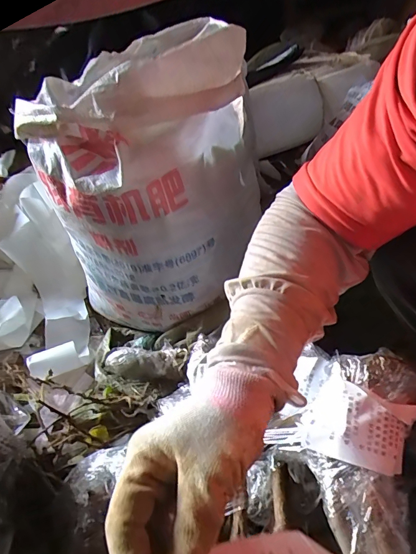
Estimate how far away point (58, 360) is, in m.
0.631
